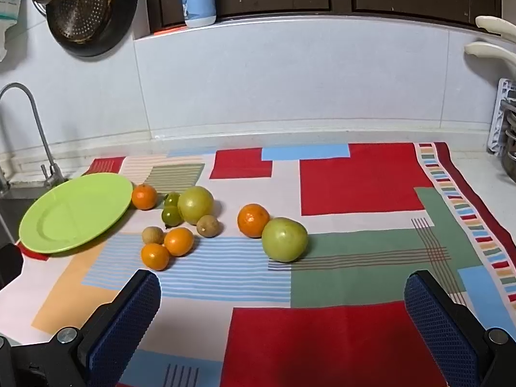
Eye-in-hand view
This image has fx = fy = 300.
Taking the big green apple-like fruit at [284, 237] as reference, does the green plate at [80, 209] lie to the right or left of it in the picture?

left

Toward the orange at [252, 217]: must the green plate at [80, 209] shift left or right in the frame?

right

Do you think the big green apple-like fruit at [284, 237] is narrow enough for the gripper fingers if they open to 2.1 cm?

no

